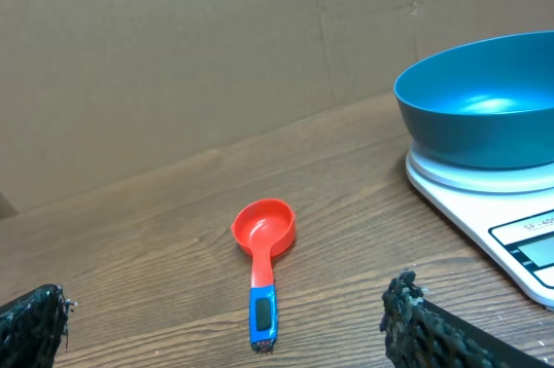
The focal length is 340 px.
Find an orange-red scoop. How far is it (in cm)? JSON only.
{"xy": [263, 226], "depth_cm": 35.5}
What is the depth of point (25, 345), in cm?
7.9
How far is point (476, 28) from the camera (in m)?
0.533
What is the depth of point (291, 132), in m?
0.565
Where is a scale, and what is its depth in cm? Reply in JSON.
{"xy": [498, 201], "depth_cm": 26.8}
